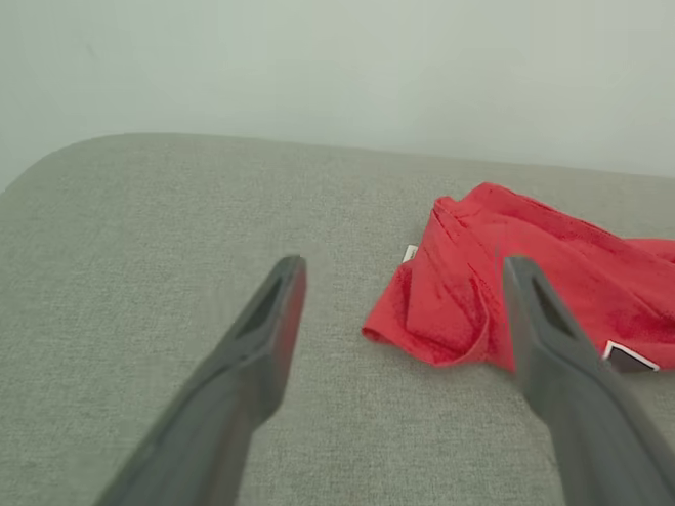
Operator: Is the spot at <195, 308> nearer than 20cm to the camera or not?
1. Yes 2. No
Robot: 2
Operator: Which one is less deep in the scene, the spot at <657, 244> or the spot at <217, 80>?
1. the spot at <657, 244> 2. the spot at <217, 80>
Robot: 1
Operator: In this picture, how far from the camera is the spot at <275, 363>?
1. 9cm 2. 16cm
Robot: 1
Operator: The spot at <536, 289> vs the spot at <615, 343>: is the first one farther from the camera?
1. Yes 2. No
Robot: 2
Operator: What's the depth of the spot at <345, 414> in this frame?
1. 13cm 2. 25cm 3. 51cm
Robot: 2
Operator: From the spot at <615, 343>, how far is the spot at <217, 80>?
1. 52cm 2. 27cm 3. 101cm
Robot: 1
Operator: Estimate the distance that separates the spot at <345, 414> and the spot at <536, 289>.
1. 10cm 2. 18cm 3. 6cm 4. 3cm
Robot: 2
